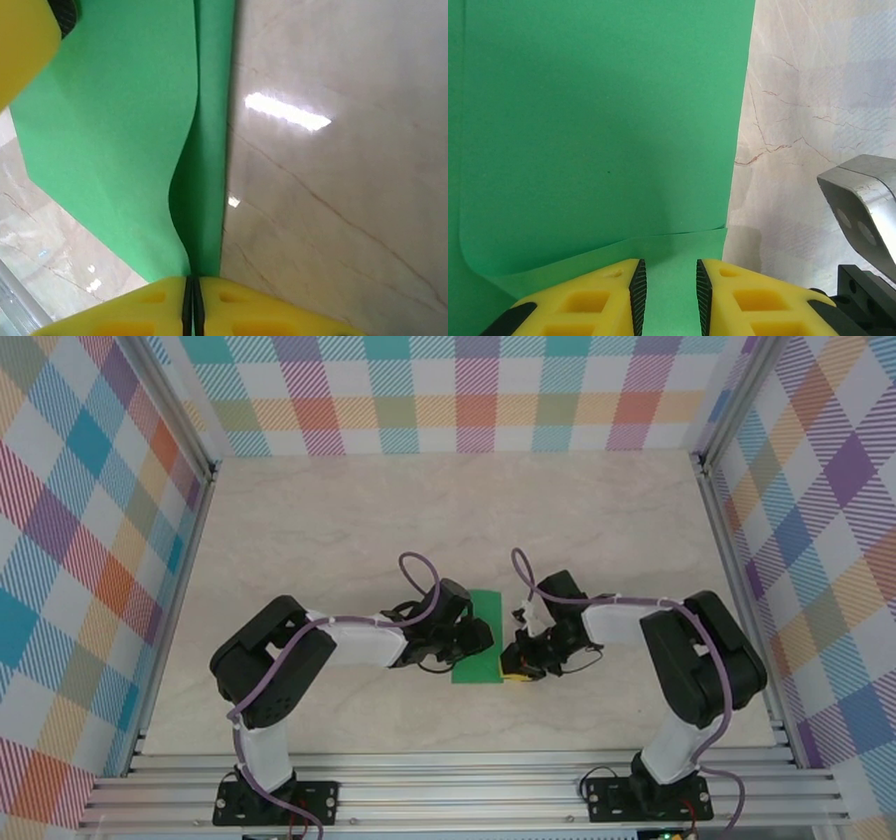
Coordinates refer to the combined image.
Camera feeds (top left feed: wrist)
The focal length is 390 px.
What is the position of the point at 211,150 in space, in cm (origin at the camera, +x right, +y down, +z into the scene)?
(-0.2, -0.3, 7.0)

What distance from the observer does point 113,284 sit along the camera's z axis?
13.6cm

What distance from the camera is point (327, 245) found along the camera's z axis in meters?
0.064

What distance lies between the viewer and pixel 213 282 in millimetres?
85

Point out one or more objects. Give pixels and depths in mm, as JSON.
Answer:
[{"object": "paper", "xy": [121, 107], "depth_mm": 82}]

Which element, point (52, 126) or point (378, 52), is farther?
point (52, 126)

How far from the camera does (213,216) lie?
0.078 m

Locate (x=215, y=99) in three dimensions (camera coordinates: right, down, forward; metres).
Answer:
(-0.002, -0.011, 0.064)

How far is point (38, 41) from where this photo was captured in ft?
0.187

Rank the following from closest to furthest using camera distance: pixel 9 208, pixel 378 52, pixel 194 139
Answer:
pixel 378 52
pixel 194 139
pixel 9 208

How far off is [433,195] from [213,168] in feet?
0.117

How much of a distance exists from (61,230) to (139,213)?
0.069 m

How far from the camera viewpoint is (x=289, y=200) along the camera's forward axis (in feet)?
0.214

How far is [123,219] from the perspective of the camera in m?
0.104

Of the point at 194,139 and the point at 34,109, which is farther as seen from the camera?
the point at 34,109

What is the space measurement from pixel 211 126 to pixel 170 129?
0.011 m

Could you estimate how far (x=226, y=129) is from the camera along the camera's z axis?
6.6cm
